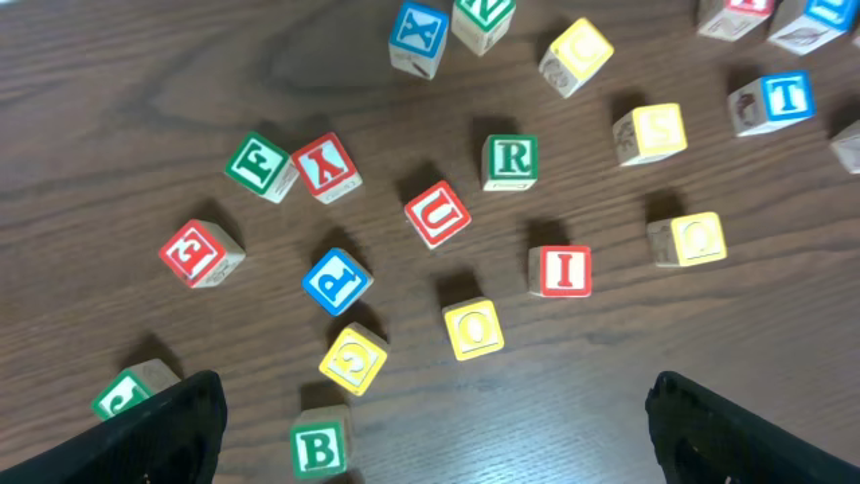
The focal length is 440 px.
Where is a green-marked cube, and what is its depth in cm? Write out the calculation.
Pixel: (512, 152)
Edge pixels: (483, 162), (538, 162)
Apparent size = 538 - 483 = 55 px
Actual size: about 3.3 cm
Depth = focal length * actual size / apparent size = 440 * 3.3 / 55 = 26.4 cm
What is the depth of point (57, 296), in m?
0.282
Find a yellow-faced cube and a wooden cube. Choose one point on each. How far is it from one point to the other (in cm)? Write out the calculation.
Yellow-faced cube: at (470, 316), depth: about 25.7 cm
Wooden cube: at (202, 253), depth: about 25.6 cm
Offset across the image: about 16.3 cm
Depth offset = 25.7 - 25.6 = 0.1 cm
Distance = sqrt(offset across the image^2 + depth offset^2) = sqrt(16.3^2 + 0.1^2) = 16.3 cm
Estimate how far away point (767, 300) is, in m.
0.294
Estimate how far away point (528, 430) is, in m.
0.285
